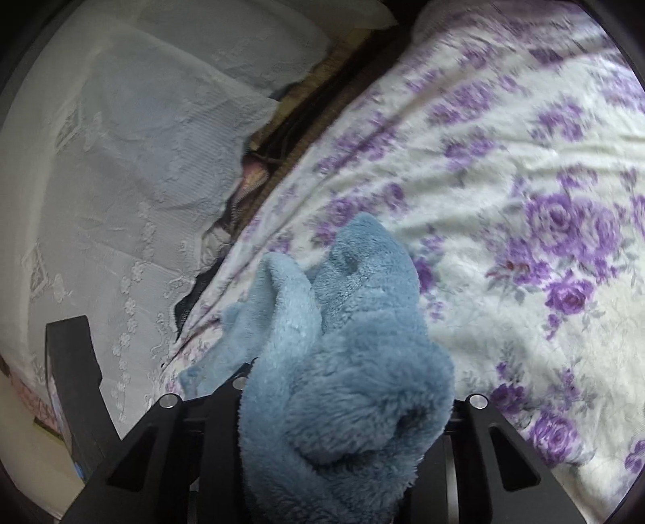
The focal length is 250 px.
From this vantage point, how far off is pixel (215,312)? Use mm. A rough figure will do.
About 326 millimetres.
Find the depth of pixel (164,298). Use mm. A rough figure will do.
About 539 millimetres.
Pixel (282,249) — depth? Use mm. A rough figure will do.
About 259 millimetres.
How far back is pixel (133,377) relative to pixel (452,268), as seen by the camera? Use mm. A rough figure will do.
About 463 millimetres.
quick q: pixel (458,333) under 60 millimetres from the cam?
No.
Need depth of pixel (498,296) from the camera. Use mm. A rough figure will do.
About 81 millimetres.
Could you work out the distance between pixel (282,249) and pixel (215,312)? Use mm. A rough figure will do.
About 152 millimetres.
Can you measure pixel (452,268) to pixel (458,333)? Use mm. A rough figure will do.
About 32 millimetres.
